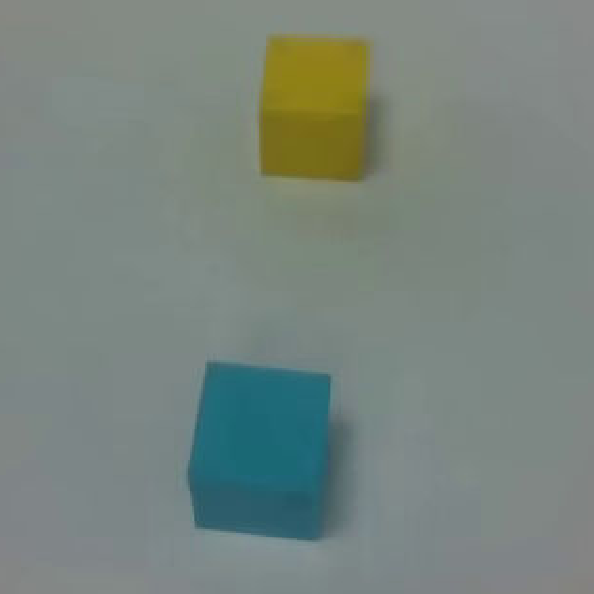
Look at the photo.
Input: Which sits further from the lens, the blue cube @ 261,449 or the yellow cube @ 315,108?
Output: yellow cube
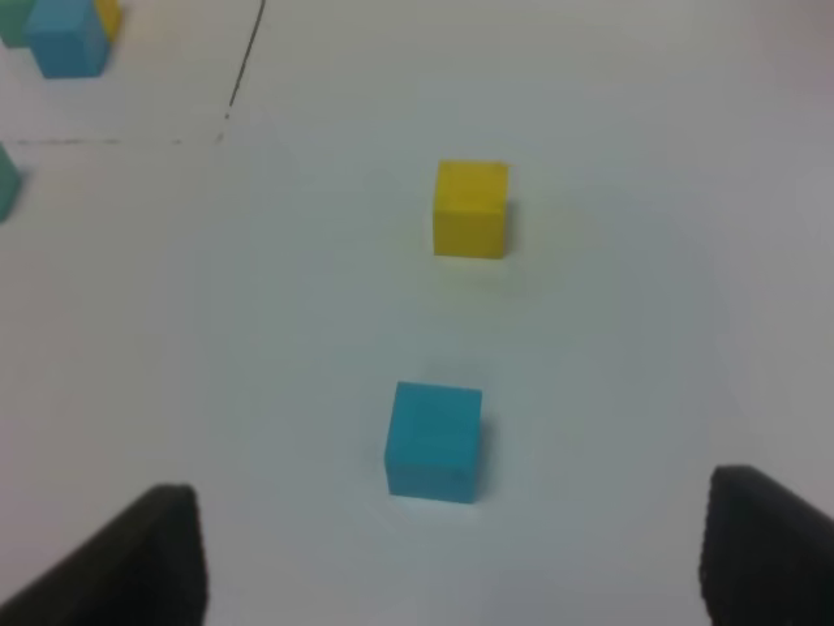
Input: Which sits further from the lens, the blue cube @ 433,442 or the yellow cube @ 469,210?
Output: yellow cube
